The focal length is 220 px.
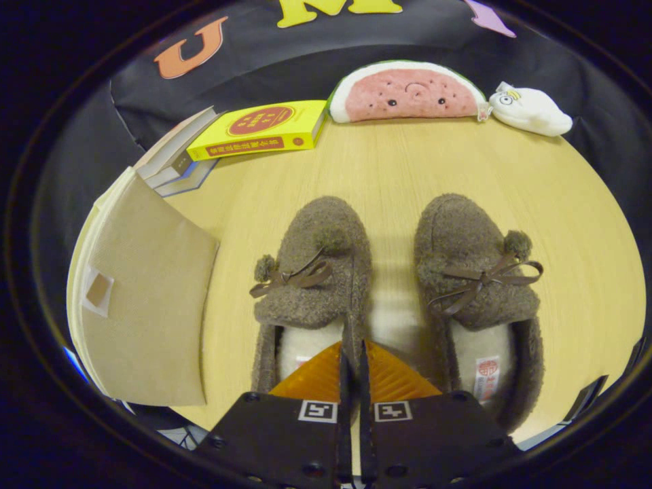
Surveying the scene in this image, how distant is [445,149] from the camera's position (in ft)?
0.89

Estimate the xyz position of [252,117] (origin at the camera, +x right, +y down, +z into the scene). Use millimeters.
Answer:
(-175, -313, 377)

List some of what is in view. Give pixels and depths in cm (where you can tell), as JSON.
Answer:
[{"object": "yellow book", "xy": [257, 129], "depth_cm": 34.0}, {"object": "white plush toy", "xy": [528, 109]}, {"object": "watermelon plush", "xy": [406, 92], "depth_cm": 26.9}, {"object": "beige fabric storage box", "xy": [145, 299]}, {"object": "wooden table", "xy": [572, 225]}]

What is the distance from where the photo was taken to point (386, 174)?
0.875ft

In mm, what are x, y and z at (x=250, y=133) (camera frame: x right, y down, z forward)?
(-147, -230, 334)

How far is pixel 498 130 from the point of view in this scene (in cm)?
27.4

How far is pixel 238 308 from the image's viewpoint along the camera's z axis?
20.9 cm

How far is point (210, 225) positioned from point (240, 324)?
6.99 inches

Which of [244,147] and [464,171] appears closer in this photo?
[464,171]

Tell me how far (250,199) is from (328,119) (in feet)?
0.89

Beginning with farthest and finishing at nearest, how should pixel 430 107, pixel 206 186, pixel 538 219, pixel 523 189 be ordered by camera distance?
pixel 206 186, pixel 430 107, pixel 523 189, pixel 538 219

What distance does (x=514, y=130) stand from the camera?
264 mm

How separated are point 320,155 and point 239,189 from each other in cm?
14.3

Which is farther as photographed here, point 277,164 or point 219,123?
point 219,123

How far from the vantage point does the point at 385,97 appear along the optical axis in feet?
0.94

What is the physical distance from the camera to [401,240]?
0.682ft

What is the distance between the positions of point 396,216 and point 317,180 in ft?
0.42

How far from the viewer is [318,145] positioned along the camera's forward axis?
346mm
